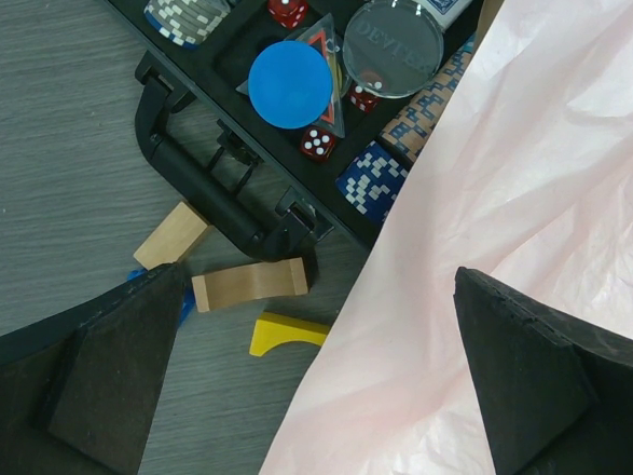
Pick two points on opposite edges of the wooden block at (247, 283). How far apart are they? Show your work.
True size ≈ 7.5 cm
Edges: (195, 293), (304, 274)
Apparent size = √((304 - 195)² + (293 - 274)²) = 111 px
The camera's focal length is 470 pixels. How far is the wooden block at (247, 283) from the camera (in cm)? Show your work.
Depth = focal length × true size / apparent size = 470 × 7.5 / 111 = 31.8 cm
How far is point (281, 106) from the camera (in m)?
0.27
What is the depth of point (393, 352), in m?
0.24
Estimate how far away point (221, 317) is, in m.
0.33
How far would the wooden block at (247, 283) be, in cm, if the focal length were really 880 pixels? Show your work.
Depth = focal length × true size / apparent size = 880 × 7.5 / 111 = 59.5 cm
